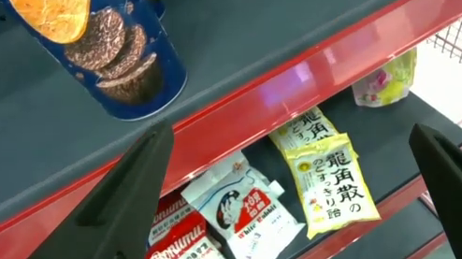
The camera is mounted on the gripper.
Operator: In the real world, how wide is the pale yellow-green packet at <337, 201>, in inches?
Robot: About 4.8 inches.
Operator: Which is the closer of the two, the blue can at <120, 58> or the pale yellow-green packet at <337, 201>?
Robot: Pretty sure it's the blue can.
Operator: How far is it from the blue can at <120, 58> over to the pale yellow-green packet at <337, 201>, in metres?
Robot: Somewhere around 0.463 metres.
